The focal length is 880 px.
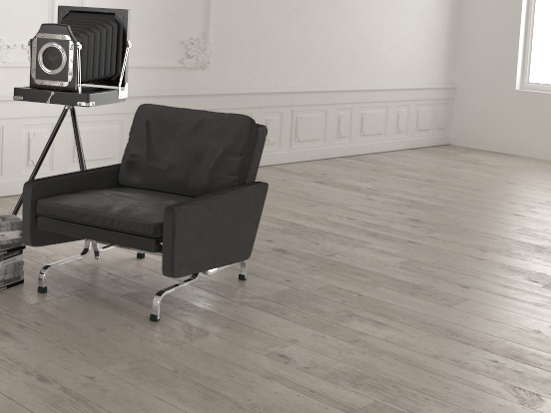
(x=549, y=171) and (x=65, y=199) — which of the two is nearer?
(x=65, y=199)

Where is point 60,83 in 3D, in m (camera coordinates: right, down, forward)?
(-1.27, -0.73, 5.18)

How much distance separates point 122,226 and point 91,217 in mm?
195

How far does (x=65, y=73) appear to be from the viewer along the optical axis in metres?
5.16

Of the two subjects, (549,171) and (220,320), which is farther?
(549,171)

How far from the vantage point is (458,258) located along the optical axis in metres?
5.96

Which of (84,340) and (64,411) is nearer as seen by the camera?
(64,411)

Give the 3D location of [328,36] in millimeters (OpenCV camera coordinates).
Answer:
(590, -1871, 9590)

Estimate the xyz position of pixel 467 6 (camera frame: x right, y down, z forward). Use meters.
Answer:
(2.53, -2.62, 11.38)

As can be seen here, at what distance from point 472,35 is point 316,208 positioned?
5.22 metres

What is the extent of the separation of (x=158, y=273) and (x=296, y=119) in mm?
4504

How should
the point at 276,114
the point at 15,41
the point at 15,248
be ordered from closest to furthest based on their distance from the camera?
the point at 15,248, the point at 15,41, the point at 276,114

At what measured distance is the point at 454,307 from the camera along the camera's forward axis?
194 inches

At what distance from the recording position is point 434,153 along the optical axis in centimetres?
1091

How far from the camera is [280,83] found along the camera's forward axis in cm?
915

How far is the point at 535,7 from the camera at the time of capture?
10916 millimetres

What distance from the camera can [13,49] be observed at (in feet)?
22.3

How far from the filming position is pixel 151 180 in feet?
16.8

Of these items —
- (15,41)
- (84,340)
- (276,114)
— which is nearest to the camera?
(84,340)

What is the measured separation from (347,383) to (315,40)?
6.15 m

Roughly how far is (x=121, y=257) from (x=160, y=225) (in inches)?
50.3

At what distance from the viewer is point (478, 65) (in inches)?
449

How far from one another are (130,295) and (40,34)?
1653 mm
